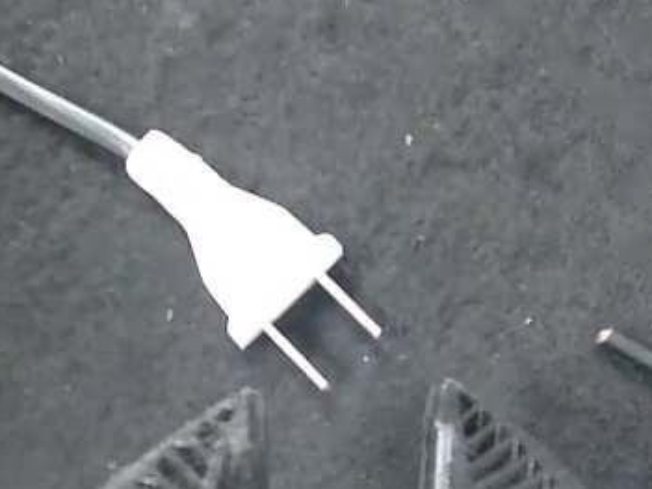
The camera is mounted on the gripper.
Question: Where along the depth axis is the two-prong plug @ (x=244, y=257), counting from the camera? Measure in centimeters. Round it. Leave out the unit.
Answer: 15

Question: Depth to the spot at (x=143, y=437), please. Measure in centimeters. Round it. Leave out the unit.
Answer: 15

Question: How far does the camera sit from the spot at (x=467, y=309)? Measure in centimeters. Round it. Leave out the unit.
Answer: 15

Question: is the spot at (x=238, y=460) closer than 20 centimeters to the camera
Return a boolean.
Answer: true

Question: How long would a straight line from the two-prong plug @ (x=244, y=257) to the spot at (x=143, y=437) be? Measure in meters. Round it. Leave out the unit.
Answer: 0.04

